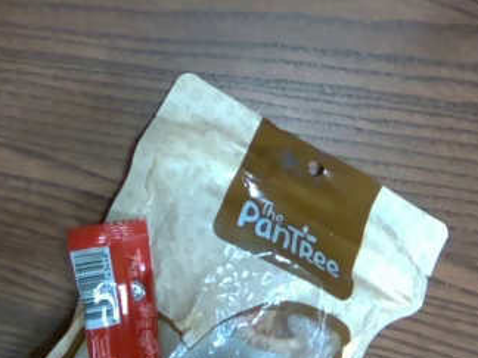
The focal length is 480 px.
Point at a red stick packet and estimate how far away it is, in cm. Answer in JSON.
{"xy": [109, 248], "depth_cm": 19.9}
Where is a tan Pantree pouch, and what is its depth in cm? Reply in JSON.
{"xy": [297, 251], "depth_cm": 20.7}
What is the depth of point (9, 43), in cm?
21.2
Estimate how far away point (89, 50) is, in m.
0.22
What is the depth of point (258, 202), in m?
0.21
